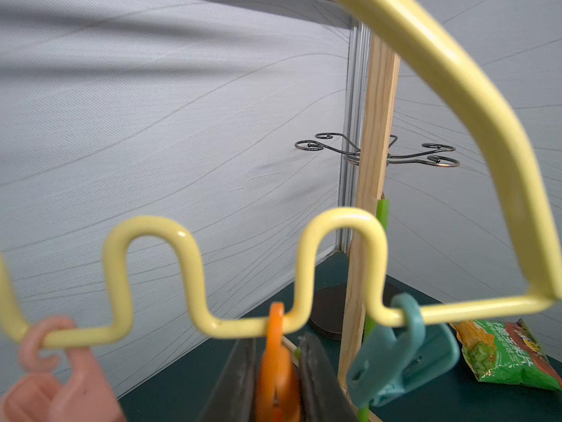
The point at (x=45, y=207) — depth? A rough figure will do.

The distance between the camera and the point at (x=45, y=207) comes out to 302 mm.

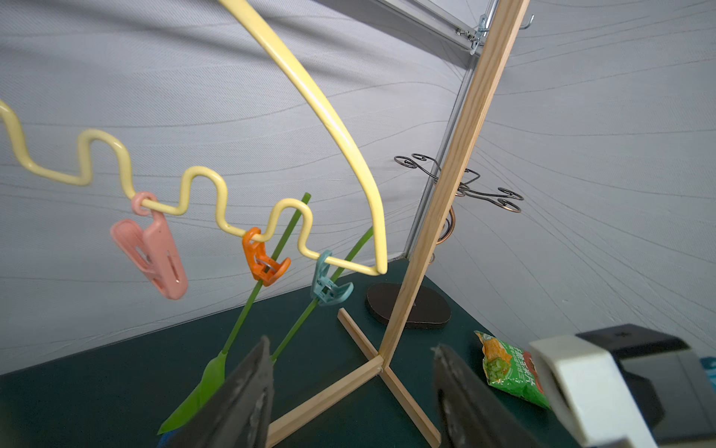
The point at (x=153, y=166) — depth? A rough figure will do.

The distance between the camera and the point at (x=153, y=166) comes out to 350 mm.

